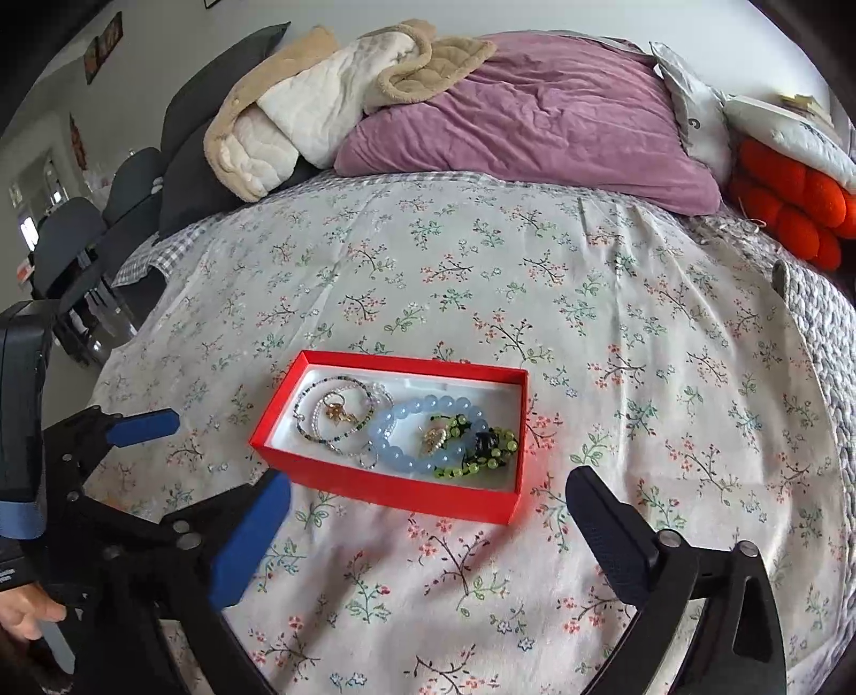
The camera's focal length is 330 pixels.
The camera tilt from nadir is 43 degrees.
